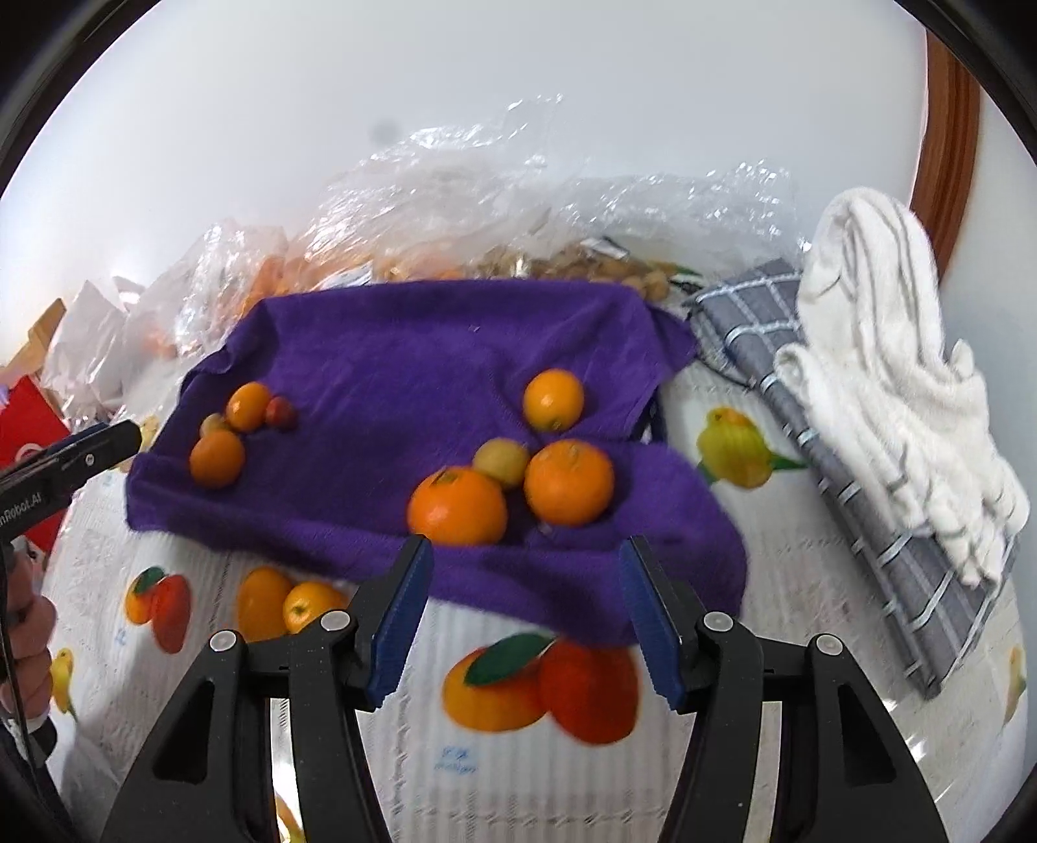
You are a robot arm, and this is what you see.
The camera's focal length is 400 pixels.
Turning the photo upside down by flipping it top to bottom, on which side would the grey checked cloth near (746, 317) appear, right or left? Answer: Right.
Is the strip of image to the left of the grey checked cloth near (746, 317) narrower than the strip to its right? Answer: No.
